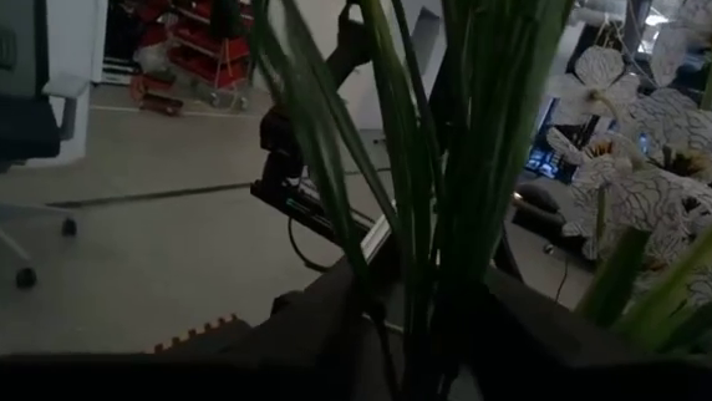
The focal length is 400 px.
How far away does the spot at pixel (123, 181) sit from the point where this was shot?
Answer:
roughly 2.36 m
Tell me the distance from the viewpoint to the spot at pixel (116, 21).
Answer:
roughly 3.72 m
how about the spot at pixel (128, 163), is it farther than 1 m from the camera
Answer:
yes
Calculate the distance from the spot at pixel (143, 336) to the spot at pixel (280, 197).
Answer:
roughly 1.02 m
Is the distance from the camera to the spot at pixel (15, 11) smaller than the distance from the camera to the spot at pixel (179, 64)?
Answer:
yes
